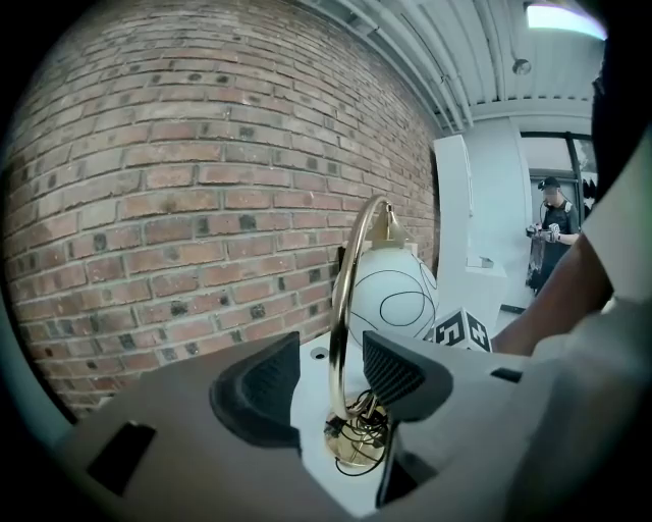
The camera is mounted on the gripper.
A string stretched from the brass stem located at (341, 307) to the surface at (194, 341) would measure 42.1 cm.
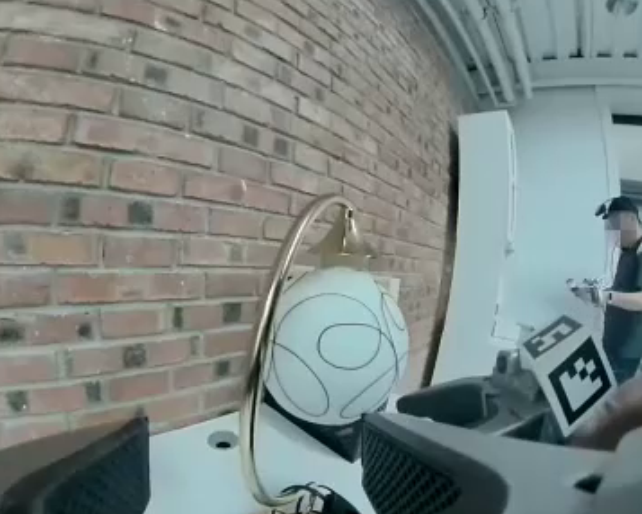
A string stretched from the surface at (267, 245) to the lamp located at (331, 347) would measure 40.2 cm.
